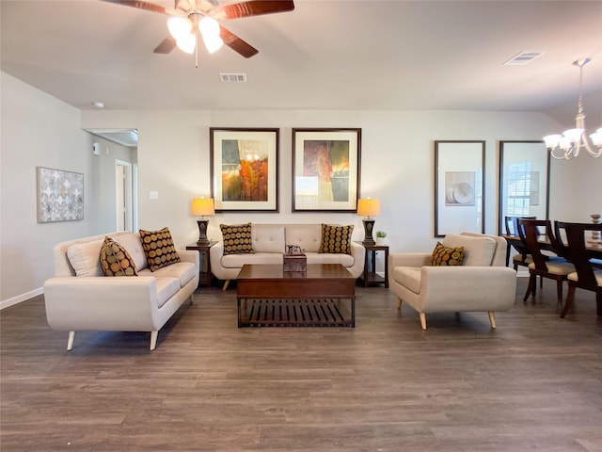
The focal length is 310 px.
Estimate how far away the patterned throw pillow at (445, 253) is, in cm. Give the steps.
Edge pixels: (431, 254), (464, 254)
Physical size ≈ 33.7 cm
Size in the image = 464 - 431 = 33 px
Depth = focal length × physical size / size in the image = 310 × 33.7 / 33 = 316.6 cm
